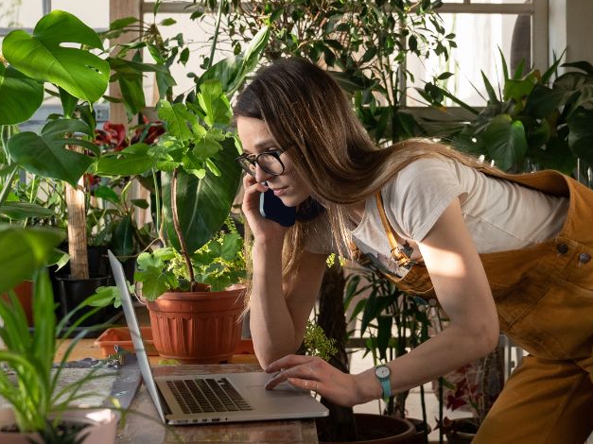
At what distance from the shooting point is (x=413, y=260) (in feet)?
5.65

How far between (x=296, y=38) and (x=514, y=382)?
1250mm

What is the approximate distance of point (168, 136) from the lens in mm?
1982

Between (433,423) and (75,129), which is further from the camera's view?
(433,423)

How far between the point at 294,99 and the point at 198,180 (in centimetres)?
58

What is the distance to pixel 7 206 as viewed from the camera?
77.2 inches

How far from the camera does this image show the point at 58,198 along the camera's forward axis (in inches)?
110

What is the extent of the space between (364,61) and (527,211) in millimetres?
1211

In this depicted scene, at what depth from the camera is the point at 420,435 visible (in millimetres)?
2854

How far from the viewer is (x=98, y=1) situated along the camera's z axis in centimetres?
334

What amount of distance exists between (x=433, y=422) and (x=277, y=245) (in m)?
2.12

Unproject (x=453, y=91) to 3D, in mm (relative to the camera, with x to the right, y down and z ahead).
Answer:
(582, -486, 3407)

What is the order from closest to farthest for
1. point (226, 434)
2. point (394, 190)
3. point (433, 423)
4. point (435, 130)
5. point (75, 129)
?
point (226, 434) < point (394, 190) < point (75, 129) < point (435, 130) < point (433, 423)

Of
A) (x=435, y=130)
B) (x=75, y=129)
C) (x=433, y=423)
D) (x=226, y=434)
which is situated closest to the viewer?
(x=226, y=434)

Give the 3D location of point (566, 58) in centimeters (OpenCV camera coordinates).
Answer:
(91, -56, 310)

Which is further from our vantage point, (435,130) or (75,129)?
(435,130)

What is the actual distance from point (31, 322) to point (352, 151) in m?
1.25

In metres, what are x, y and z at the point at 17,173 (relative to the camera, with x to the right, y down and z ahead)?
(-0.61, -0.11, 2.07)

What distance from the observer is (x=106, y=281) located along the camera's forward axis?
8.69 feet

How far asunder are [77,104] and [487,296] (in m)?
1.39

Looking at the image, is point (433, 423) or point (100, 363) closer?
point (100, 363)

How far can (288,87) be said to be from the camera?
5.43 ft

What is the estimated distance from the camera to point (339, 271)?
9.34ft
